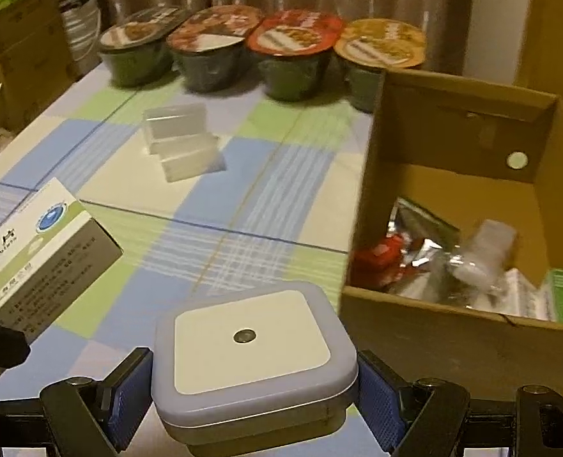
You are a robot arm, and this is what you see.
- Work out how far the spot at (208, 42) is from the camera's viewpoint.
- Approximately 67.5 cm
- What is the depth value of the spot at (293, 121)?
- Approximately 65.6 cm
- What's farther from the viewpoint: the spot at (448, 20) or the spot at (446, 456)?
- The spot at (448, 20)
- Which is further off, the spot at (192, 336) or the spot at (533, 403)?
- The spot at (192, 336)
